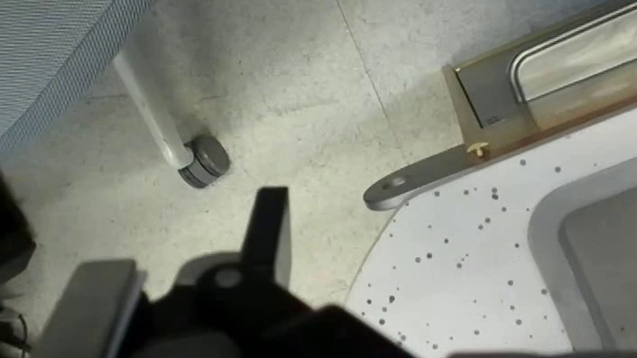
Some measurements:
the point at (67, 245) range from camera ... 1.04 m.
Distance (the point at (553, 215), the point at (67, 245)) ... 0.86 m.
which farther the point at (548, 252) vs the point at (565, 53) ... The point at (565, 53).
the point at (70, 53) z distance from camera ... 0.47 m.
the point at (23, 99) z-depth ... 0.49 m.
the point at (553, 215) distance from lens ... 0.34 m.
